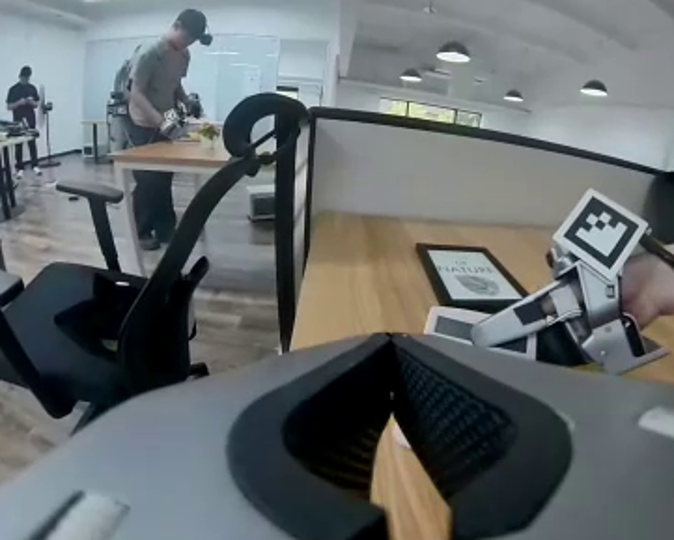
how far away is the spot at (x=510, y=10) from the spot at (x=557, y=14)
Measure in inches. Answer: roughly 35.6 inches
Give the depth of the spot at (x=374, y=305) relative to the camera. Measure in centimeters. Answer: I'd estimate 40.1 centimeters.
